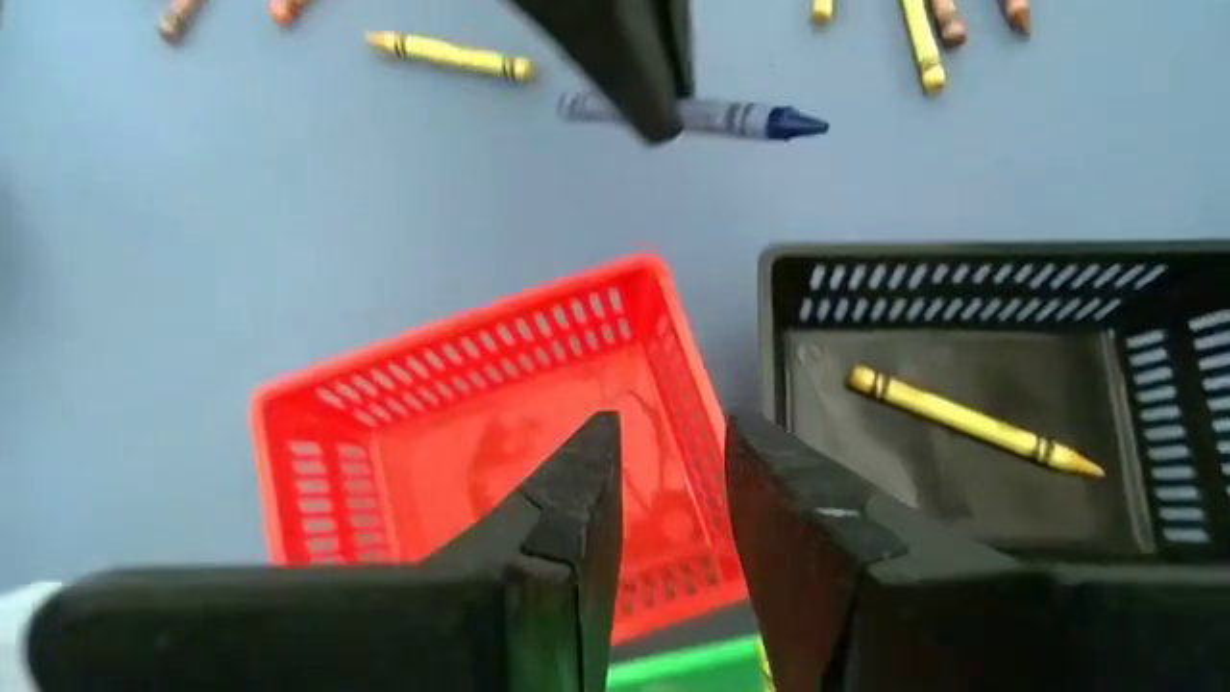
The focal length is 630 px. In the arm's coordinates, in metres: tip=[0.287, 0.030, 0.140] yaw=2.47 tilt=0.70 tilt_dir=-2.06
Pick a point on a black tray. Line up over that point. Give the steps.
Black tray: at (963, 289)
Where the gripper would land: (692, 506)
Error right in the picture: about 0.100 m
Error up in the picture: about 0.072 m
Picture right, in the arm's axes = (cos(yaw), sin(yaw)) = (cos(2.47), sin(2.47)) = (-0.783, 0.622)
Picture up, in the arm's axes = (-sin(yaw), cos(yaw)) = (-0.622, -0.783)
Move = error right * picture right + error up * picture up = 0.100 * (-0.783, 0.622) + 0.072 * (-0.622, -0.783) = (-0.123, 0.006) m
Goal = tip + move = (0.287, 0.030) + (-0.123, 0.006) = (0.164, 0.036) m
Length of the move = sqrt((-0.123)^2 + 0.006^2) = 0.123 m
Lined up before moving (within 0.02 m)? 0.123 >= 0.02, so no
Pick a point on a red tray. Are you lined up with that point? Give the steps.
Red tray: at (462, 433)
Where the gripper would land: (692, 506)
Error right in the picture: about -0.093 m
Error up in the picture: about 0.029 m
Picture right, in the arm's axes = (cos(yaw), sin(yaw)) = (cos(2.47), sin(2.47)) = (-0.783, 0.622)
Picture up, in the arm's axes = (-sin(yaw), cos(yaw)) = (-0.622, -0.783)
Move = error right * picture right + error up * picture up = -0.093 * (-0.783, 0.622) + 0.029 * (-0.622, -0.783) = (0.055, -0.081) m
Goal = tip + move = (0.287, 0.030) + (0.055, -0.081) = (0.342, -0.051) m
Length of the move = sqrt(0.055^2 + (-0.081)^2) = 0.098 m
Lined up (within 0.02 m)? 0.098 >= 0.02, so no
